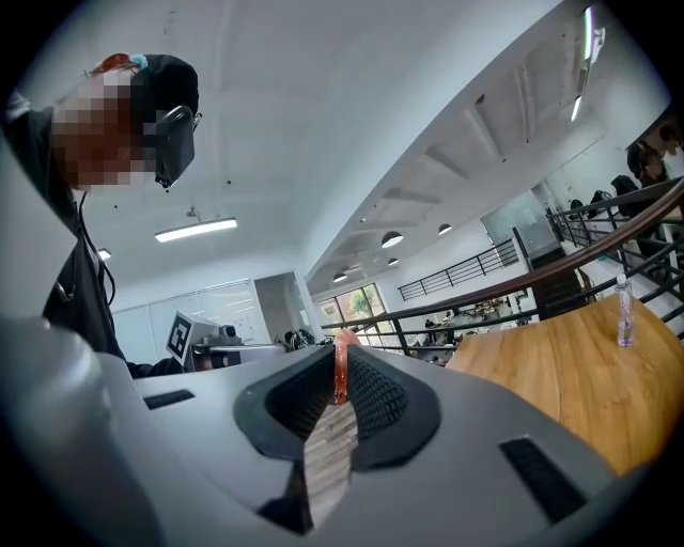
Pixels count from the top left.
Quick one: depth of the surface at (342, 177)?
A: 6.0 meters
B: 1.6 meters
C: 3.1 meters

B: 1.6 meters

What is the distance between the camera and the surface at (449, 163)?
A: 11.9 meters
B: 5.1 meters
C: 3.4 meters
D: 7.8 meters

C: 3.4 meters

Quick one: depth of the surface at (360, 199)?
A: 1.5 meters
B: 0.8 meters

A: 1.5 meters

